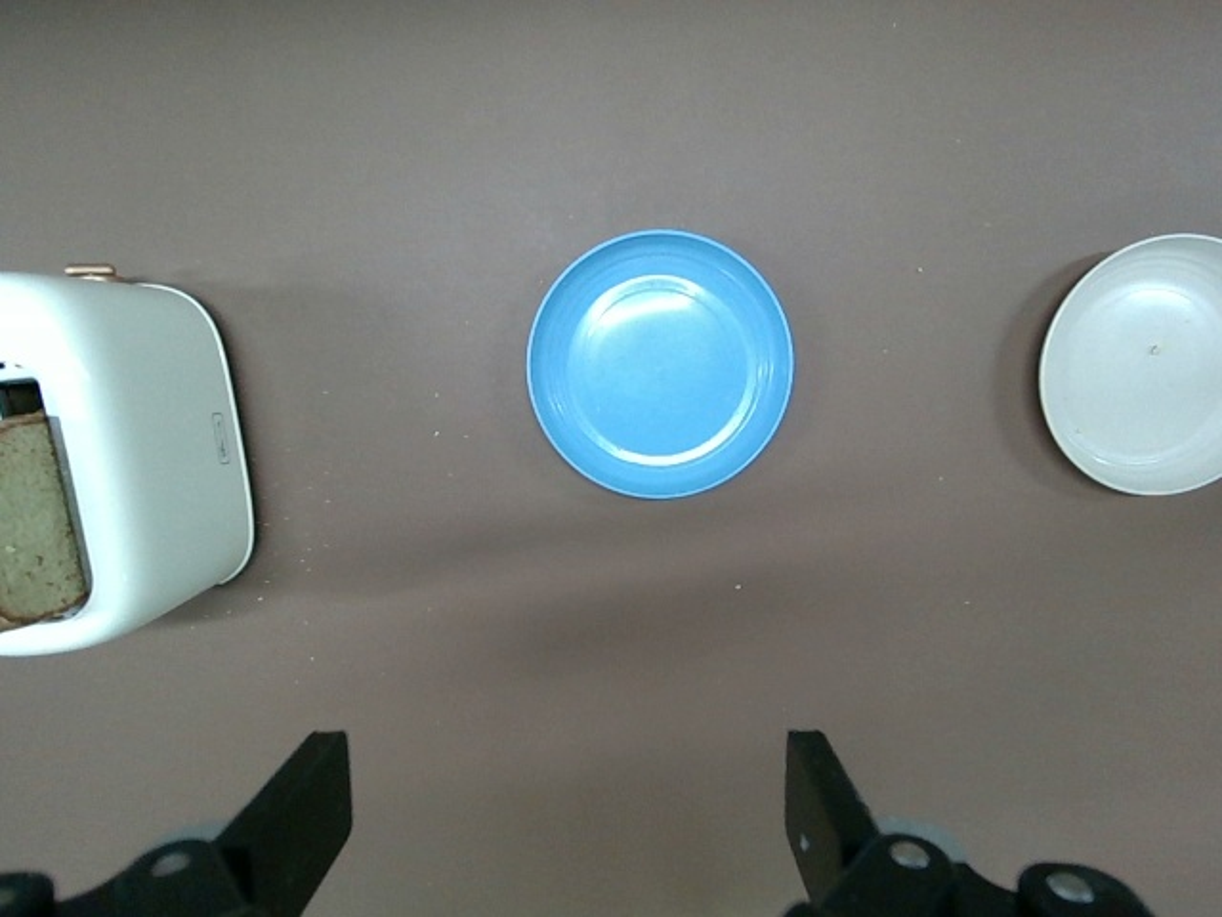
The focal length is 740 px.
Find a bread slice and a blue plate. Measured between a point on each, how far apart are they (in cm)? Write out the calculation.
Bread slice: at (44, 587), depth ≈ 39.9 cm
Blue plate: at (659, 354), depth ≈ 56.6 cm
Difference across the image ≈ 37.6 cm
Depth difference = 56.6 − 39.9 = 16.7 cm
Straight-line distance = √(difference across the image² + depth difference²) = √(37.6² + 16.7²) = 41.1 cm
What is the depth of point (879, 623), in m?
0.610
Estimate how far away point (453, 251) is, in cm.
55.8
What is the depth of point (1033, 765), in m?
0.632
